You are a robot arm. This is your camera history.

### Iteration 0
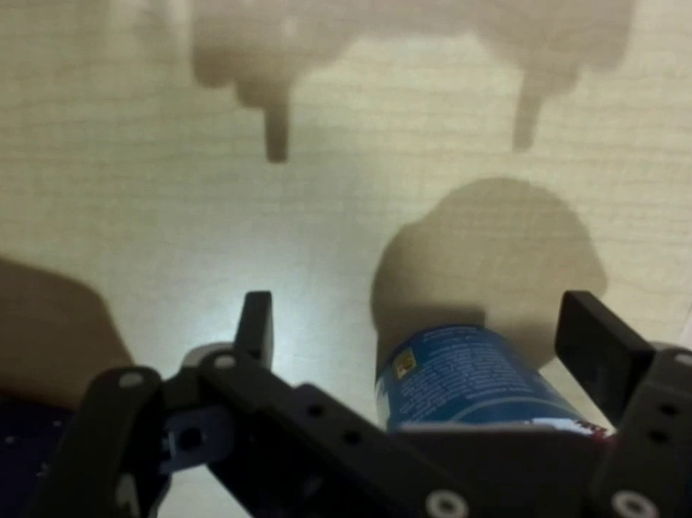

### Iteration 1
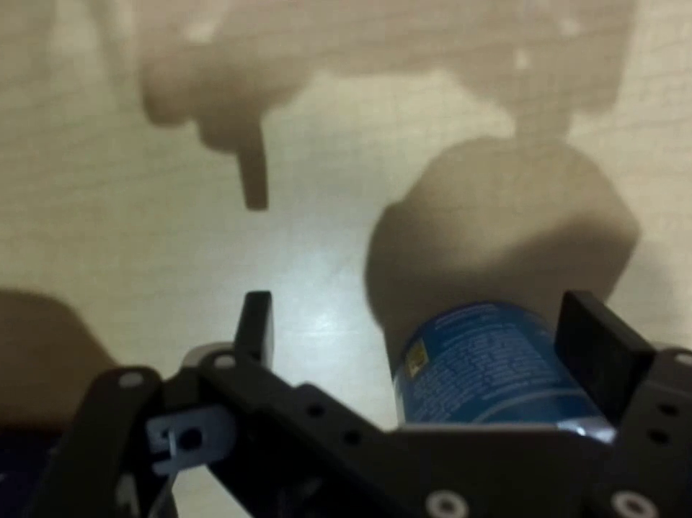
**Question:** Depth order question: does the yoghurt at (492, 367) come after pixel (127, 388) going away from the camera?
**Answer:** yes

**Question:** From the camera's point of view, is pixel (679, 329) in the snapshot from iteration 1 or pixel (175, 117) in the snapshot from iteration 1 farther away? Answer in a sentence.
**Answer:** Pixel (679, 329) in the snapshot from iteration 1 is further away.

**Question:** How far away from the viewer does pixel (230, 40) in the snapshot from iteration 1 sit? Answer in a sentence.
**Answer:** It's roughly 171 millimeters from the lens.

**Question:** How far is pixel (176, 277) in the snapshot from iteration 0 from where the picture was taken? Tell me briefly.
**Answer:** Somewhere near 225 millimeters.

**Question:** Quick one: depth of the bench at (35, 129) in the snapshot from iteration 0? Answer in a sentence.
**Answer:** I'd estimate 197 millimeters.

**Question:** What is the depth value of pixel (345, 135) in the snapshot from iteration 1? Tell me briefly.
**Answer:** Roughly 186 millimeters from the viewpoint.

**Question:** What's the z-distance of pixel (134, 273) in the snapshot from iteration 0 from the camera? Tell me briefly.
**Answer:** About 222 millimeters.

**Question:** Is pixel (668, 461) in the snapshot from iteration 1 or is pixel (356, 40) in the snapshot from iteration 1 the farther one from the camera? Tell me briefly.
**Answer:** pixel (356, 40) in the snapshot from iteration 1

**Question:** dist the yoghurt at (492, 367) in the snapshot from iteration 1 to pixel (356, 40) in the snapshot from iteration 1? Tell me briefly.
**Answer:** Roughly 116 millimeters.

